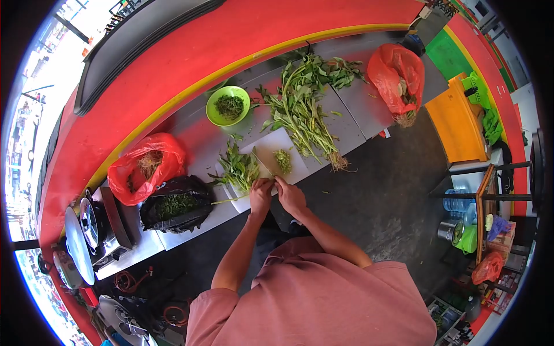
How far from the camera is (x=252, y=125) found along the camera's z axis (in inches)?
26.17

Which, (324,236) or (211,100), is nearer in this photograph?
(324,236)

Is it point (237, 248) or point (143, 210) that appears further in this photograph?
point (143, 210)

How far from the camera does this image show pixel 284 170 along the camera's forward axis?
634 millimetres

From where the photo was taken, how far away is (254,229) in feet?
1.619

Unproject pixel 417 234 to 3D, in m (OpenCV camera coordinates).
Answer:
(1.600, 0.686, 1.419)

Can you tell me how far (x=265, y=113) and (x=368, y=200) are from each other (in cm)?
131.0

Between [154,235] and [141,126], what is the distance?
479 millimetres

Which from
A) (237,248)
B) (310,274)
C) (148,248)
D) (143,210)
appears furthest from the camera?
(148,248)

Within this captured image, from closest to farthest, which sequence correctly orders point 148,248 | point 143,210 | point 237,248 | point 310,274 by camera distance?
point 310,274, point 237,248, point 143,210, point 148,248

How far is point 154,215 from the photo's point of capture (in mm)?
626

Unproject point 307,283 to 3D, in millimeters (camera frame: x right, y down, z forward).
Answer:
(61, 211, 287)

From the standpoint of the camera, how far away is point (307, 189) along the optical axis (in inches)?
59.83

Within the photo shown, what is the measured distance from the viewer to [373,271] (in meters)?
0.288

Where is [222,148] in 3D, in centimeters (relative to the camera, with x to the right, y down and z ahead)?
(-20.5, -9.8, 66.4)

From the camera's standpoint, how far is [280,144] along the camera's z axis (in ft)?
2.124

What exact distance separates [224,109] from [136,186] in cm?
54.4

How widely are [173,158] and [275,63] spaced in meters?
0.618

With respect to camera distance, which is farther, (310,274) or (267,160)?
(267,160)

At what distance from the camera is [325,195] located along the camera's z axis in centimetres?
151.3

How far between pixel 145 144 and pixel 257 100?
50.3cm

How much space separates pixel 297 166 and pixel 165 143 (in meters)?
0.515

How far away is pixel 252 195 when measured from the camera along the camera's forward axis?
1.880 ft
